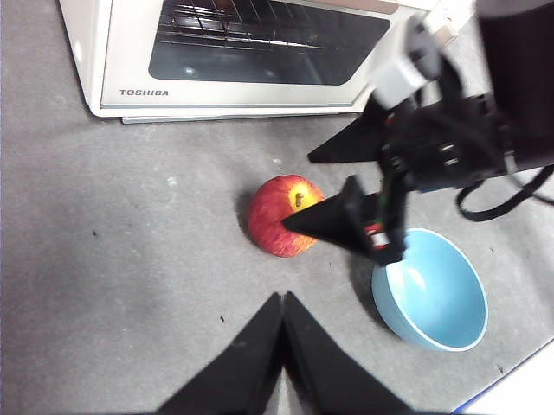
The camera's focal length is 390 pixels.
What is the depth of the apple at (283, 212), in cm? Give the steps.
True span ≈ 7.6 cm
Endpoints: (276, 255), (291, 174)
Span in pixels = sqrt((291 - 276)^2 + (255 - 174)^2) = 82 px
Depth = focal length * true span / span in pixels = 390 * 7.6 / 82 = 36.1 cm
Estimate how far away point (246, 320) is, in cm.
33.8
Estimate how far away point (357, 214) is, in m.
0.283
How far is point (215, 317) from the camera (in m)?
0.328
